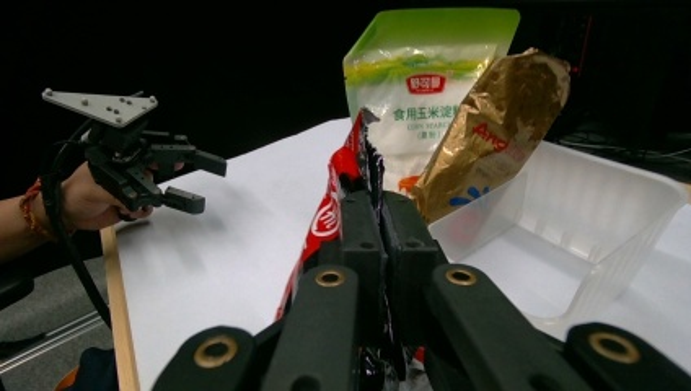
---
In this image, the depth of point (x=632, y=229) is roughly 27.4 centimetres.
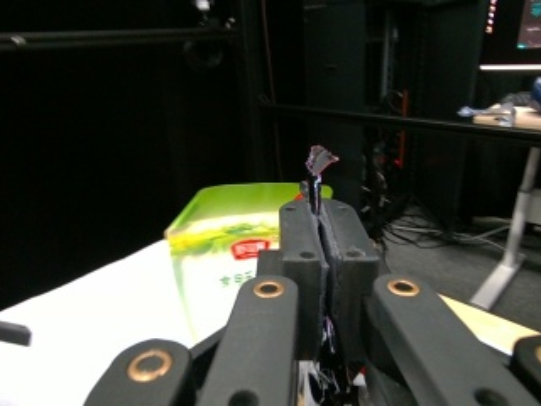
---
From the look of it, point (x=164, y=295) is 53.4 centimetres from the camera.
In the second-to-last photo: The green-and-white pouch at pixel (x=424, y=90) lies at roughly 33.3 centimetres from the camera.
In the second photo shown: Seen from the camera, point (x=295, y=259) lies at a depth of 7.8 centimetres.
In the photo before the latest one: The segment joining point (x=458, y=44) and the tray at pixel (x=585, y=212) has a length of 18.6 centimetres.
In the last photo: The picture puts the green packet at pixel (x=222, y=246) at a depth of 34.5 centimetres.
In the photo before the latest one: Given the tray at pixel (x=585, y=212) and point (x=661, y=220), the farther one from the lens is the tray at pixel (x=585, y=212).
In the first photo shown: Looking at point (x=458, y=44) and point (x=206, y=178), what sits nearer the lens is point (x=458, y=44).
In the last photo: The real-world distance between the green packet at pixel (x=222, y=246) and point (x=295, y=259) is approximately 27.3 centimetres.
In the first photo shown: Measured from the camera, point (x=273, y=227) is 42.0 centimetres away.
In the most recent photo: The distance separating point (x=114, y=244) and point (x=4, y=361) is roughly 97.9 centimetres.
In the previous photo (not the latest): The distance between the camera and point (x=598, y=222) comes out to 29.7 centimetres.
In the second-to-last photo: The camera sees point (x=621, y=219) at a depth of 27.9 centimetres.
